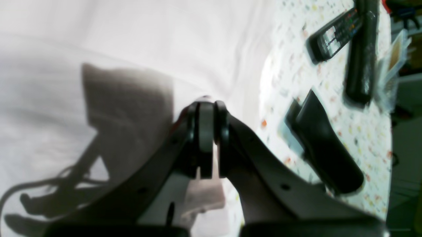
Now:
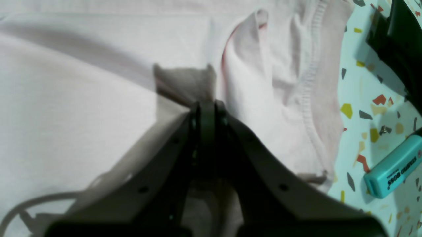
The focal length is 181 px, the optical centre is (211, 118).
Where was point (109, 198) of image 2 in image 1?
on the gripper
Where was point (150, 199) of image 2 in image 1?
on the gripper
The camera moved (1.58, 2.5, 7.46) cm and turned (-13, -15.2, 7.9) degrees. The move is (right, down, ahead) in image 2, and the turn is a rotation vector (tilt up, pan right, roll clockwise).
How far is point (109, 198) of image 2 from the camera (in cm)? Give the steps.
Match in image 1: it moves with the camera, so can't triangulate
Depth ≈ 5.3 cm
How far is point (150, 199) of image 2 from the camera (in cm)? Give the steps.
Match in image 1: it moves with the camera, so can't triangulate
Depth ≈ 5.3 cm
